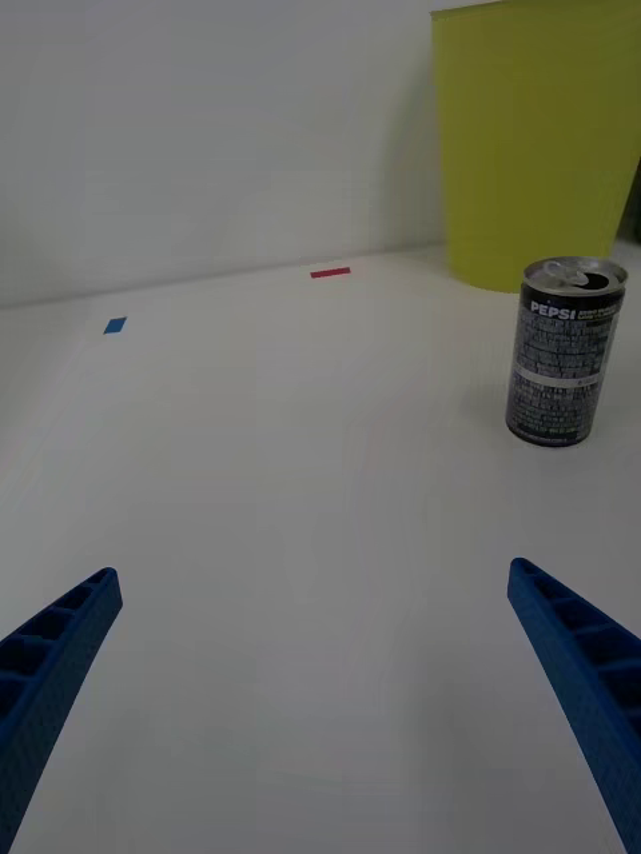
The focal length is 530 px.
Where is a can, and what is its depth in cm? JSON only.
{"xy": [566, 324], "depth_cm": 27.4}
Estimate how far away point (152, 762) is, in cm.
19.8
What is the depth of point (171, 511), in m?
0.311
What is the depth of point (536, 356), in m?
0.295
